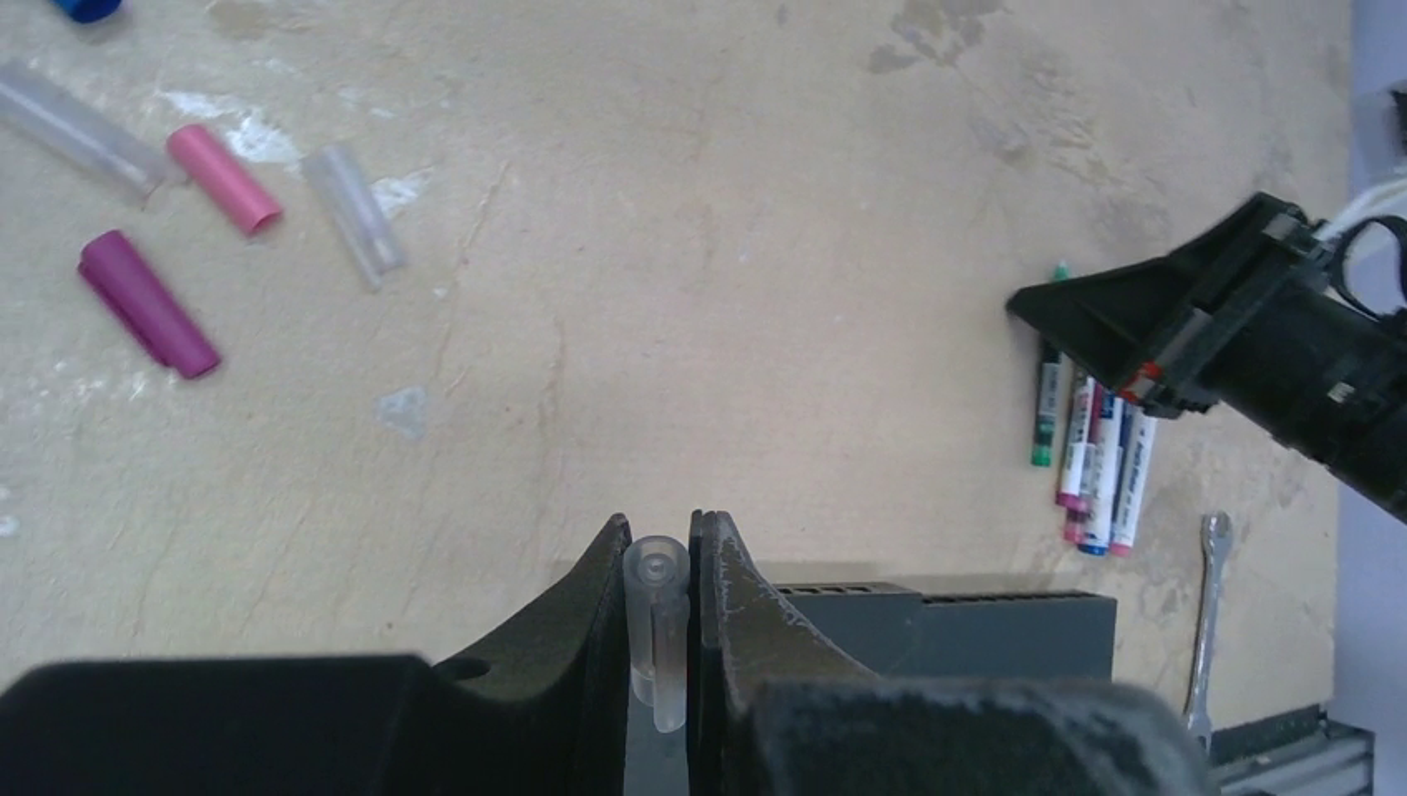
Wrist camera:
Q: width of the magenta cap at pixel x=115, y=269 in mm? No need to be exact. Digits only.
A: 15
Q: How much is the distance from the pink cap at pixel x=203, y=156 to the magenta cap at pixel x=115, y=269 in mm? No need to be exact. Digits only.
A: 39
